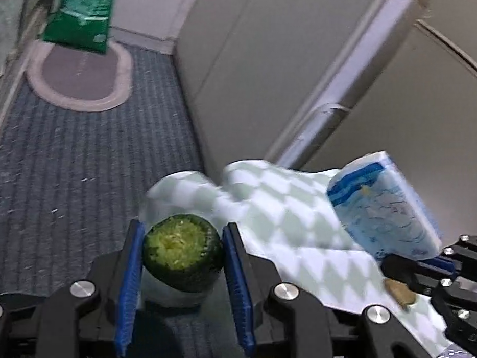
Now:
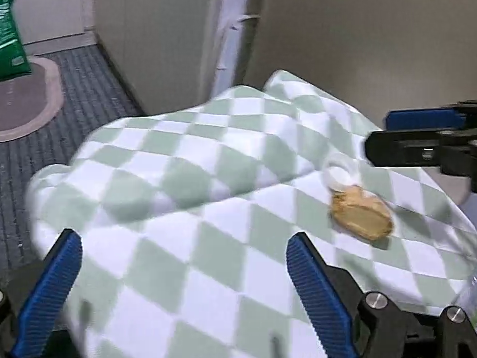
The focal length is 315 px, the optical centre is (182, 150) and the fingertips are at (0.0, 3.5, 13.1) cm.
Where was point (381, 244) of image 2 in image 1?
[405, 309]
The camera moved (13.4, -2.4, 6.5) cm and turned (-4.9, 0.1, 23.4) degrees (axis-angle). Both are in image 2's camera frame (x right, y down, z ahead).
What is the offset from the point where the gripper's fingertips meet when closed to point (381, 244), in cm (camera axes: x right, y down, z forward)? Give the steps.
In image 1: (405, 309)
Lens distortion: too large to triangulate
Estimated depth ≈ 17.4 cm
Right of the camera ≈ 13.4 cm
Down from the camera ≈ 6.3 cm
From the fingertips = (right, down, depth) - fingertips = (13.4, 6.3, 17.4) - (0.0, 3.5, 13.1) = (13.4, 2.8, 4.3) cm
Between the fingers? no
